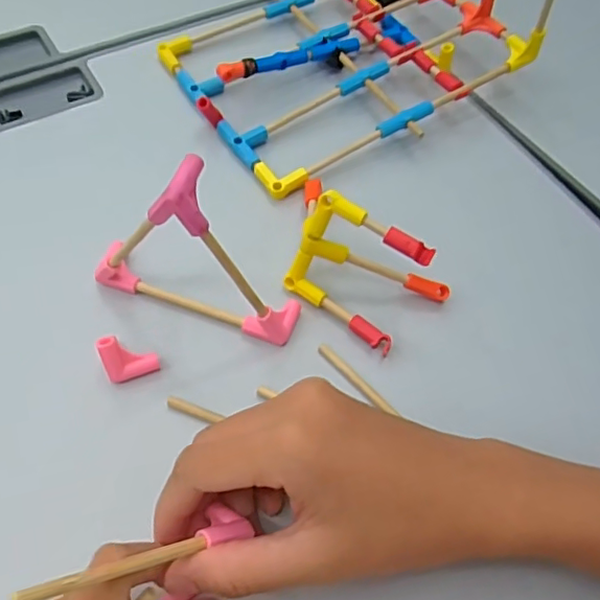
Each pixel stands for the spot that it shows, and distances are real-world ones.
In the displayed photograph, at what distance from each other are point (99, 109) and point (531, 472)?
1.132 ft

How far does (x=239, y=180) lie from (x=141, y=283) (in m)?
0.099

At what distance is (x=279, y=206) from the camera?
14.40 inches

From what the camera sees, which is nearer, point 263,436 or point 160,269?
point 263,436

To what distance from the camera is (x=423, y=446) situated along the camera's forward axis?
22.7 cm

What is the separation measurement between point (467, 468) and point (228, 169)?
24.0 cm

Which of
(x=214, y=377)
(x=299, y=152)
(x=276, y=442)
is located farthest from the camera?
(x=299, y=152)

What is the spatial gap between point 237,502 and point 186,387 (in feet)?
0.236

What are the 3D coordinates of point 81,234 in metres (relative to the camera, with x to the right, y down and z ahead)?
(-0.152, -0.045, 0.410)

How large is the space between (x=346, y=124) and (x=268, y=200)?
0.277ft

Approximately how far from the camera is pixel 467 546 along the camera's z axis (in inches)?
8.64

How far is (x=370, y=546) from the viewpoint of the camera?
0.684ft

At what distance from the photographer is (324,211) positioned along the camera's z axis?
11.85 inches

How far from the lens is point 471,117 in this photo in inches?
16.41

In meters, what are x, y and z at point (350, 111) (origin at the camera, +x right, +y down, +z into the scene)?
(0.035, -0.130, 0.407)

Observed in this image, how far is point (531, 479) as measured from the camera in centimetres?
22.4

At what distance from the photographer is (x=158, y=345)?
311mm

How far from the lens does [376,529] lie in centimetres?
20.9

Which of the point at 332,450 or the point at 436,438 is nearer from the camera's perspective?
the point at 332,450

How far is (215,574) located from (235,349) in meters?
0.123

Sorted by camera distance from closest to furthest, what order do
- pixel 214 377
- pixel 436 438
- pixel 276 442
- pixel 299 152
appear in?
pixel 276 442 → pixel 436 438 → pixel 214 377 → pixel 299 152

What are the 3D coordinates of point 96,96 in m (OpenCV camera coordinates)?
(-0.139, -0.139, 0.403)

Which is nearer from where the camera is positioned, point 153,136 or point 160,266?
point 160,266
